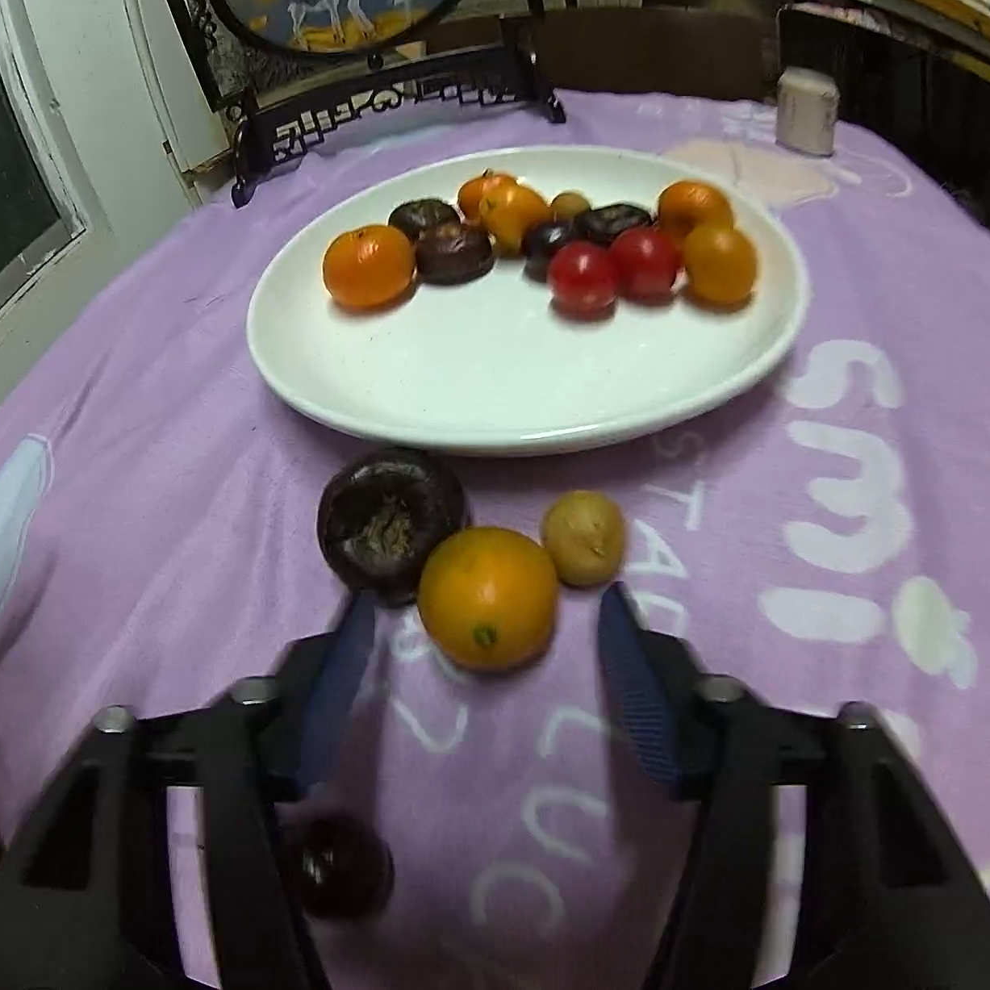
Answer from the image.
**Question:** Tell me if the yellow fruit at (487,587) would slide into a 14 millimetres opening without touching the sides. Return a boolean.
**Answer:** False

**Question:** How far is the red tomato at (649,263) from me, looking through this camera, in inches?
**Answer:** The depth is 7.3 inches.

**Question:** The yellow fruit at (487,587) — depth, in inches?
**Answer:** Estimated at 4.3 inches.

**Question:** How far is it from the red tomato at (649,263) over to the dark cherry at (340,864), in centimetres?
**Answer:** About 22.3 centimetres, straight-line.

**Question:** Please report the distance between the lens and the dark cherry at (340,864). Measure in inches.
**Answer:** Roughly 3.0 inches from the viewpoint.

